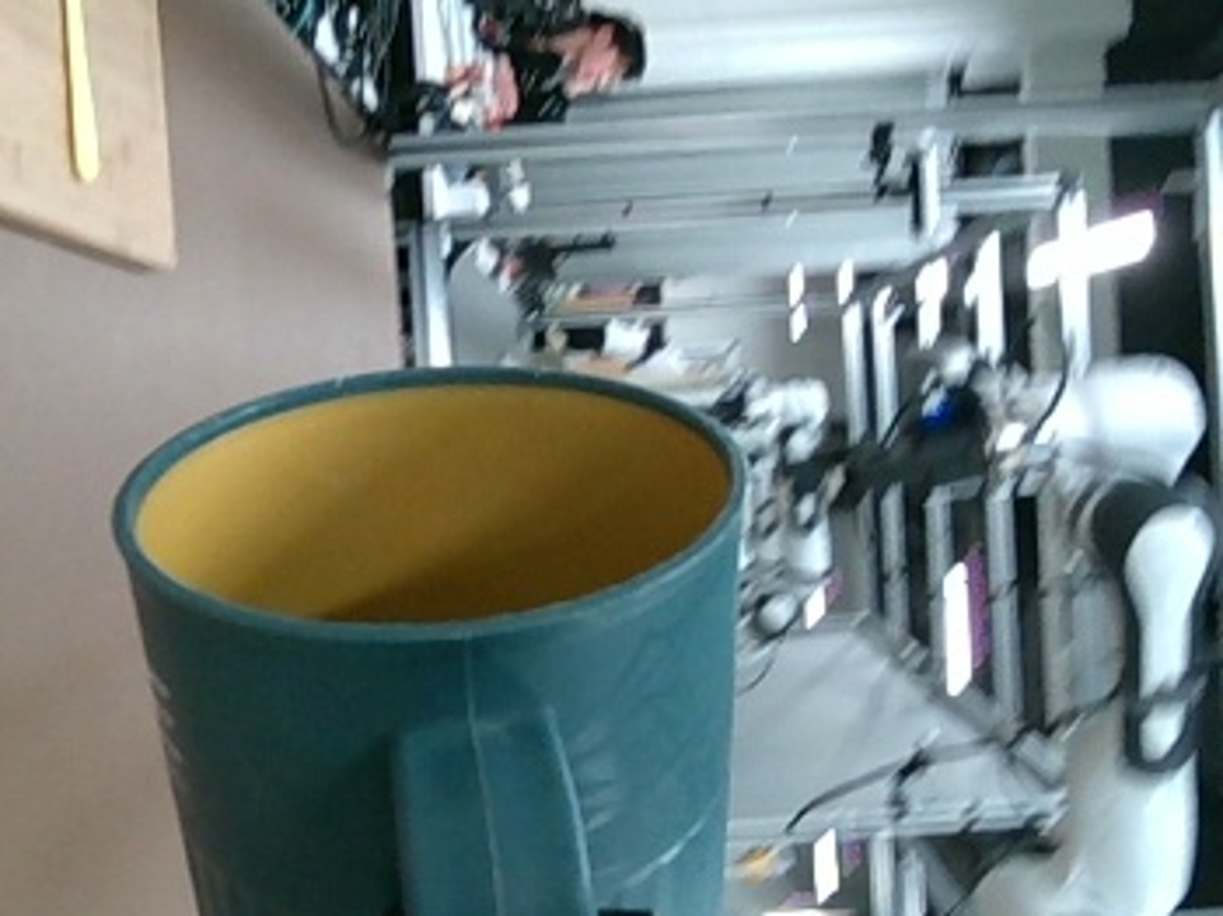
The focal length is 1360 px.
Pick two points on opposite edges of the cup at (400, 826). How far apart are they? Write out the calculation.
Physical size ≈ 6.5 cm
Endpoints: (182, 816), (720, 842)
Size in pixels = √((720 − 182)² + (842 − 816)²) = 539 px
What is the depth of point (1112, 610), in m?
1.073
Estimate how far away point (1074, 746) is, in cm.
115.8
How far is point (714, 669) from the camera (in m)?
0.161
